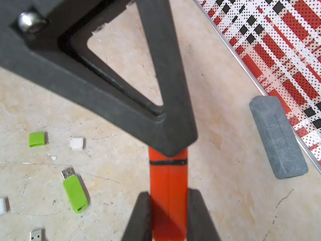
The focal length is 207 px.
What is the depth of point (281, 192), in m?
0.40
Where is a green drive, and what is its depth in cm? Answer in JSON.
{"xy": [76, 193], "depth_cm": 27.6}
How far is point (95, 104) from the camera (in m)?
0.07
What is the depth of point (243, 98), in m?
0.49
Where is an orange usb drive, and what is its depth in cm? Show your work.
Position in the image: (168, 216)
Opposite edges: (150, 195), (187, 194)
Size in pixels = √((187 - 150)² + (195 - 194)²) = 37 px
True size ≈ 1.6 cm
Depth = focal length × true size / size in pixels = 207 × 1.6 / 37 = 9.0 cm
